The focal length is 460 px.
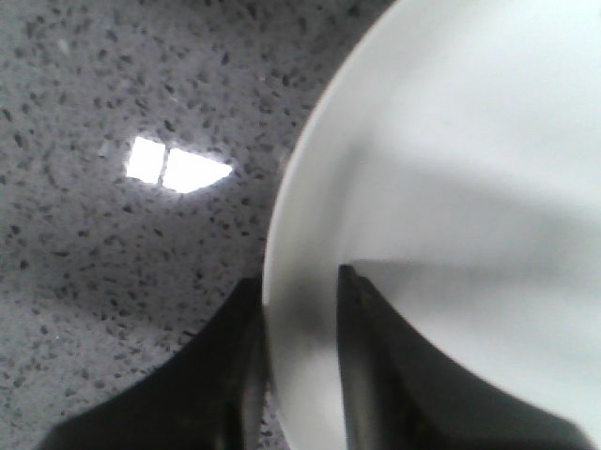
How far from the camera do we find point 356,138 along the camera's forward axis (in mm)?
110

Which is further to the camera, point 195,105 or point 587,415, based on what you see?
point 587,415

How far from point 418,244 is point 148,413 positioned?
3.13 inches

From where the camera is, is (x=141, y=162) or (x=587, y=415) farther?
(x=587, y=415)

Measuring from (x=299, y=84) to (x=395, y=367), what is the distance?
0.221 feet

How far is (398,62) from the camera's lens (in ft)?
0.344

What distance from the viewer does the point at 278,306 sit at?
0.114 m

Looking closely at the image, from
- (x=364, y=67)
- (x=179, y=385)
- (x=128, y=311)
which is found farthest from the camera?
(x=128, y=311)

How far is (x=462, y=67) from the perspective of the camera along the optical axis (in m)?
0.108

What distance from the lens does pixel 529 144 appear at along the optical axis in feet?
0.375

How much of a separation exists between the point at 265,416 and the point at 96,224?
0.235ft

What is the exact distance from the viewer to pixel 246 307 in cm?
10.2

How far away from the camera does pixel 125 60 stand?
0.108m

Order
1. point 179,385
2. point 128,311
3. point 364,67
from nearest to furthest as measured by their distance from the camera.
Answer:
1. point 179,385
2. point 364,67
3. point 128,311

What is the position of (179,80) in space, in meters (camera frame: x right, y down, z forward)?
(-0.029, -0.029, 0.110)

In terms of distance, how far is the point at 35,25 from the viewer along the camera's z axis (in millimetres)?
106

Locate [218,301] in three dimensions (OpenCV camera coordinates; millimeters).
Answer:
(-22, 26, 124)

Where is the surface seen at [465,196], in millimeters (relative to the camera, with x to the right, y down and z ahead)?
(42, -2, 117)

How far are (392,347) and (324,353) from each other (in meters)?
0.043

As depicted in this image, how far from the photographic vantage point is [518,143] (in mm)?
114

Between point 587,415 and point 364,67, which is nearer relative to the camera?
point 364,67

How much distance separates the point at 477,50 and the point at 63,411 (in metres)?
0.146

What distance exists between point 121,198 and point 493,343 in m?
0.107
